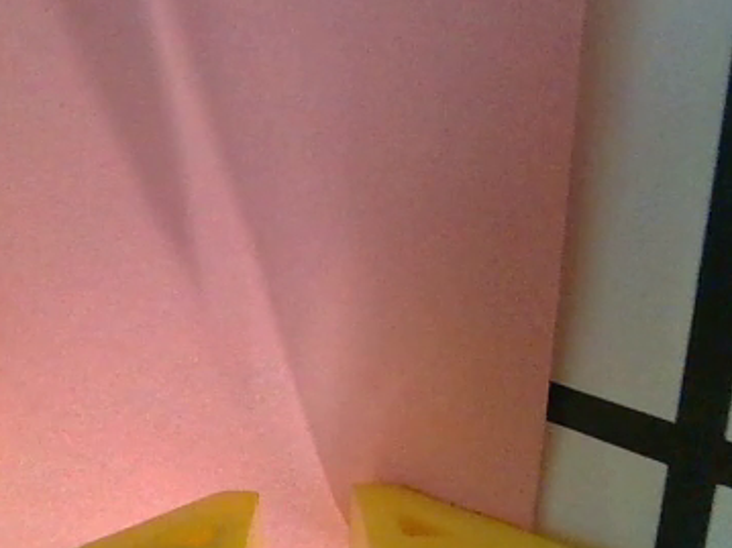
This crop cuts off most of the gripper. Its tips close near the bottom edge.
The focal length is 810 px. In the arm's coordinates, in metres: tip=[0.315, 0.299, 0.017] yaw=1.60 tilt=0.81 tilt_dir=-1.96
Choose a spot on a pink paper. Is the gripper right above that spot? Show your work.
Pink paper: at (221, 218)
Spot straight below the gripper: (335, 512)
Gap right in the image ≈ -0.016 m
Gap up in the image ≈ 0.034 m
Image right, in the arm's axes = (cos(yaw), sin(yaw)) = (cos(1.60), sin(1.60)) = (-0.029, 1.000)
Image up, in the arm's axes = (-sin(yaw), cos(yaw)) = (-1.000, -0.029)
Move = gap right × image right + gap up × image up = -0.016 × (-0.029, 1.000) + 0.034 × (-1.000, -0.029) = (-0.034, -0.017) m
Goal = tip + move = (0.315, 0.299) + (-0.034, -0.017) = (0.281, 0.282) m
Length of the move = √((-0.034)² + (-0.017)²) = 0.038 m
Lined up (within 0.02 m)? 0.038 ≥ 0.02, so no
